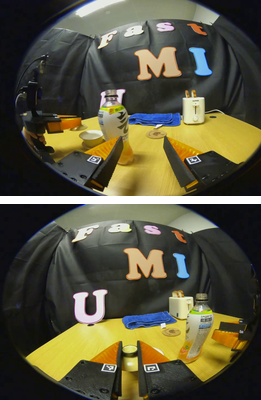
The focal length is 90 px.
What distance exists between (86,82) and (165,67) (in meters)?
0.90

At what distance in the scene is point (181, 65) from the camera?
562 millimetres

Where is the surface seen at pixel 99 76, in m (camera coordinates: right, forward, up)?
(-0.362, 0.939, 0.284)

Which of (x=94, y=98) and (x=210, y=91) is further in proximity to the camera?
(x=94, y=98)

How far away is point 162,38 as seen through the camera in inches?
24.02

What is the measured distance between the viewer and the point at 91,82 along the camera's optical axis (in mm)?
949

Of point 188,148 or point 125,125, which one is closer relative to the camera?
point 188,148

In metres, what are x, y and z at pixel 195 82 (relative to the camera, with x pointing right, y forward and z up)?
(0.495, 0.525, 0.145)

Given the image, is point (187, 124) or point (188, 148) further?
point (187, 124)

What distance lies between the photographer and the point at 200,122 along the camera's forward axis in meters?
0.34

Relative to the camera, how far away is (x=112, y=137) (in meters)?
0.15

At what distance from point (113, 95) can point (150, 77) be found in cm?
59.1

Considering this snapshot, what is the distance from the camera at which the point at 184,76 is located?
22.23 inches

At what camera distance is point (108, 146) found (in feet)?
0.34

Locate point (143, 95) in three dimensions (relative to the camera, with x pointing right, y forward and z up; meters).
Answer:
(0.117, 0.747, 0.023)

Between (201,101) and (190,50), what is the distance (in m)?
0.53

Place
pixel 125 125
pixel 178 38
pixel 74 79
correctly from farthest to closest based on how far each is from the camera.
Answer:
pixel 74 79, pixel 178 38, pixel 125 125

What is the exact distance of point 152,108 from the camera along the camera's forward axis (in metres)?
0.72

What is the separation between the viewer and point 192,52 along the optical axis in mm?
498

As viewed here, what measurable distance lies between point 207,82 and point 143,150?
68.9cm

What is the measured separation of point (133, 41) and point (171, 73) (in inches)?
22.26

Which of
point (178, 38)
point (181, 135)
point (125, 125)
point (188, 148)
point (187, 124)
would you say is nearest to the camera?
point (188, 148)

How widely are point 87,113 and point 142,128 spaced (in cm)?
78.5
